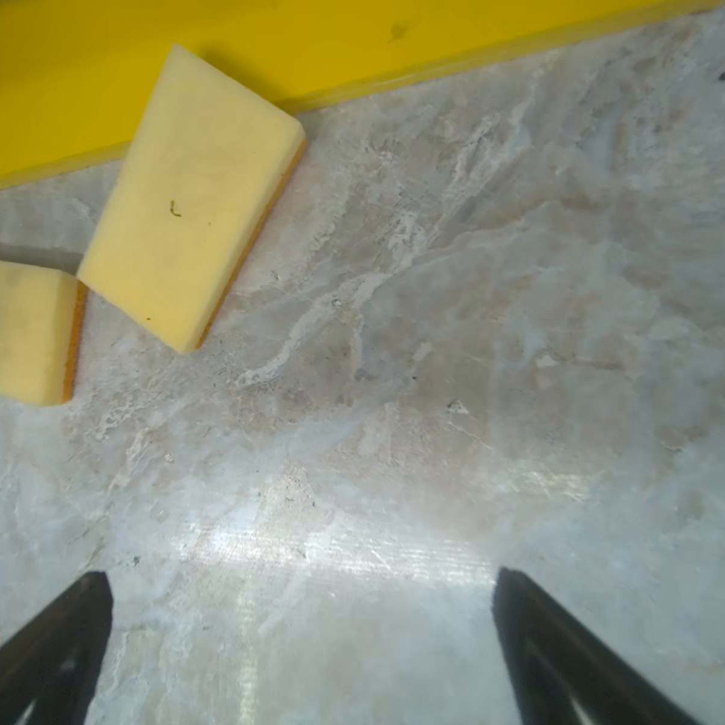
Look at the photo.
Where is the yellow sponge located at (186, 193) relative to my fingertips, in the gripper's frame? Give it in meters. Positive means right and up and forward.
(-0.05, 0.07, 0.14)

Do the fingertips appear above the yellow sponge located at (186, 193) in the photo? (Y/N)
N.

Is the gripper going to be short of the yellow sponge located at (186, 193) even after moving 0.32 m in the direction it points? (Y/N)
N.

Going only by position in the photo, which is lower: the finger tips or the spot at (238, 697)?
The spot at (238, 697).

